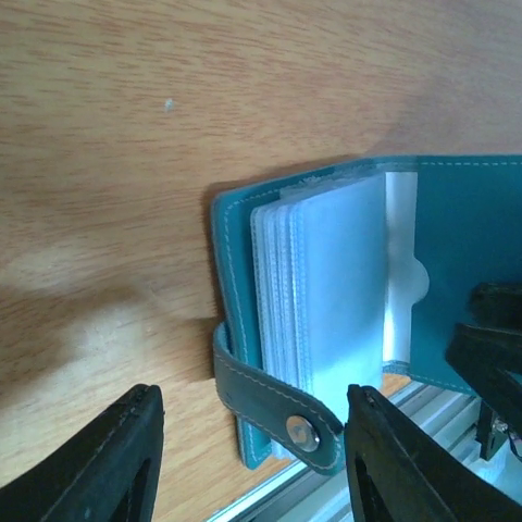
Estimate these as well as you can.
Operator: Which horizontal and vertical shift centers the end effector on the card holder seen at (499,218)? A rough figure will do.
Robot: right by 0.09 m and up by 0.02 m
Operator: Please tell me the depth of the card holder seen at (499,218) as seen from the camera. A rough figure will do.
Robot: 0.16 m
